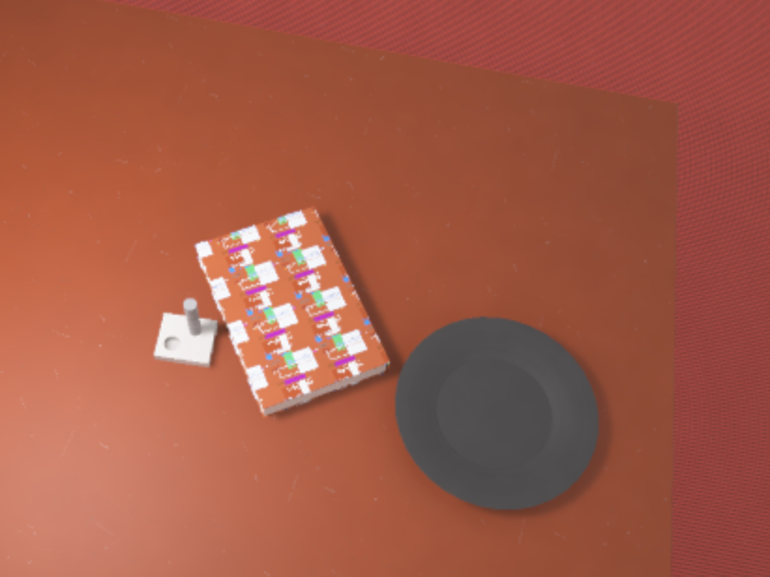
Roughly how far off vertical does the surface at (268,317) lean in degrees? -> 90 degrees
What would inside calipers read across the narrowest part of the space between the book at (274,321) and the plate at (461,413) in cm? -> 1.5 cm
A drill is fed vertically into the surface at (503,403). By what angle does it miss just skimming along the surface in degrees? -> 90 degrees
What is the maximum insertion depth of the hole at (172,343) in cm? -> 1.1 cm
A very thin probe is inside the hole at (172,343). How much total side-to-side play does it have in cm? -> 2.0 cm
